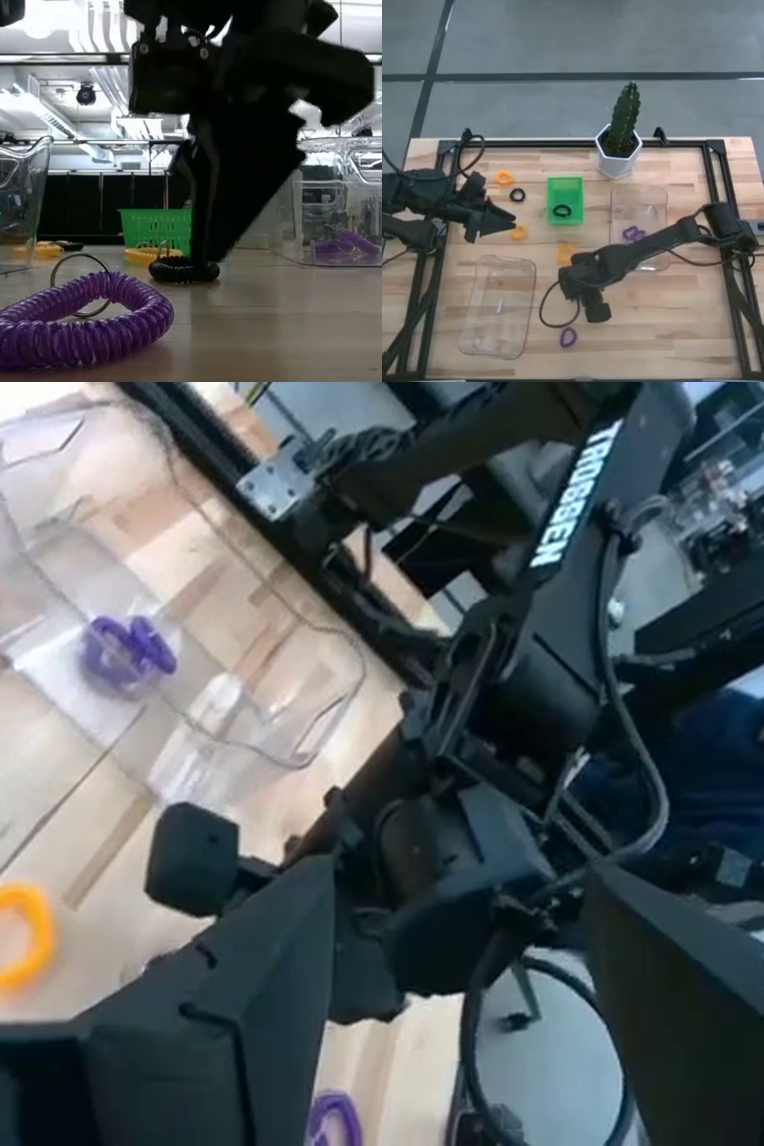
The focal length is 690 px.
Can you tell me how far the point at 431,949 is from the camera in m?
0.242

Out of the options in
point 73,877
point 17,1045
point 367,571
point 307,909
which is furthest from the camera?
point 367,571

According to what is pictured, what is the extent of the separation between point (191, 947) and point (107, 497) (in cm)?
59.2

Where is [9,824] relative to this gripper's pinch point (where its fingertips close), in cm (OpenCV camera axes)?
(-23.0, 1.5, 29.5)

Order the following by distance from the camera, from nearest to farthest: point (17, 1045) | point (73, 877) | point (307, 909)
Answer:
point (17, 1045), point (307, 909), point (73, 877)

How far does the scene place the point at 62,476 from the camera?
49.4 cm

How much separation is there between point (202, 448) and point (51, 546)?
0.236m

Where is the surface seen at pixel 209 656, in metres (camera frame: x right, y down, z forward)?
(-0.143, -0.089, 0.577)

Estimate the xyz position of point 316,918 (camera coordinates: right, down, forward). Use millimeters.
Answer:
(-8, 20, 88)

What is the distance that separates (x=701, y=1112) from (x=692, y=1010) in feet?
0.035

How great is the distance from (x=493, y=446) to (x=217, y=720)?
0.291 metres

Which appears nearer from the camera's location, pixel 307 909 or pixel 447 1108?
pixel 307 909

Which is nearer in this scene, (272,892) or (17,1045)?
(17,1045)

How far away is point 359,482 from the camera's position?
619mm

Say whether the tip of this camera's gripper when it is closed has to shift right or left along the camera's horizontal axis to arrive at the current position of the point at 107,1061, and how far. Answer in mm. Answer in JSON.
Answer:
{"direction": "left", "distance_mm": 29}

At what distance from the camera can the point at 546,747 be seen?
0.911ft

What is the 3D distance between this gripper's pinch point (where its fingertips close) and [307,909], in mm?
33

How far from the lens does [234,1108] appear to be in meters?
0.060

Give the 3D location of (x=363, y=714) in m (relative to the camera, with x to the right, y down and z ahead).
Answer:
(-0.018, -0.050, 0.697)

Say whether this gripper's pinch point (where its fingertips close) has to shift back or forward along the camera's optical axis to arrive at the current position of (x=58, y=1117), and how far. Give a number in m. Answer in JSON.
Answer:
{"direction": "back", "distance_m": 0.072}

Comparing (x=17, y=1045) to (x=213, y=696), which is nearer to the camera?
(x=17, y=1045)

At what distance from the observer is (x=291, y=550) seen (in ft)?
2.312

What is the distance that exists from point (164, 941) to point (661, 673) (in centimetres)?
53.9

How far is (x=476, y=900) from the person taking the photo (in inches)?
9.15

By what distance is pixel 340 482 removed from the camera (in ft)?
2.089

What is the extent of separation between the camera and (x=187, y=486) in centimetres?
66.1

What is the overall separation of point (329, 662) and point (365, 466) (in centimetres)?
19.0
